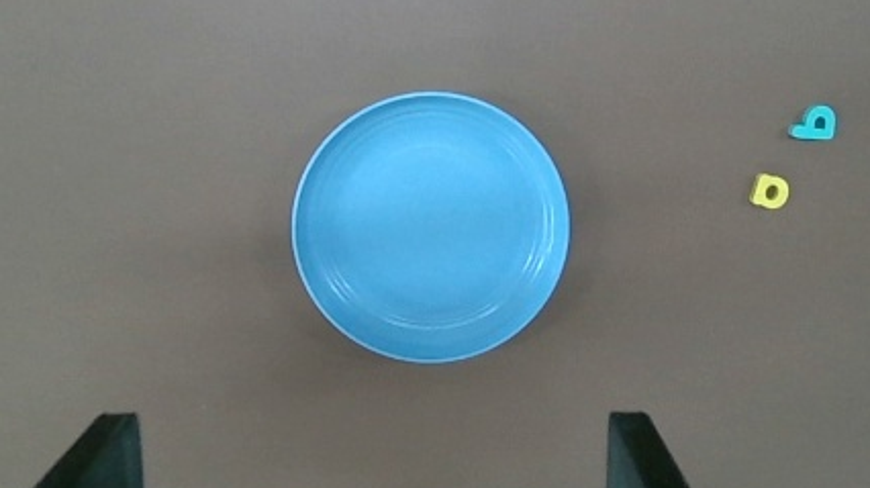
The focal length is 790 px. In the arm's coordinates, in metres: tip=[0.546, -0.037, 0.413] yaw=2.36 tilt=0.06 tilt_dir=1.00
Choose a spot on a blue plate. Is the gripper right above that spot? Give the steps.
Blue plate: pixel (431, 225)
Spot straight below the gripper: (406, 137)
Offset right in the image ≈ 0.017 m
Offset up in the image ≈ -0.066 m
Image right, in the arm's axes = (cos(yaw), sin(yaw)) = (cos(2.36), sin(2.36)) = (-0.710, 0.704)
Image up, in the arm's axes = (-sin(yaw), cos(yaw)) = (-0.704, -0.710)
Move = offset right × image right + offset up × image up = 0.017 × (-0.710, 0.704) + (-0.066) × (-0.704, -0.710) = (0.034, 0.059) m
Goal = tip + move = (0.546, -0.037) + (0.034, 0.059) = (0.580, 0.022) m
Distance to move = √(0.034² + 0.059²) = 0.068 m
Lined up (within 0.02 m)? 0.068 ≥ 0.02, so no
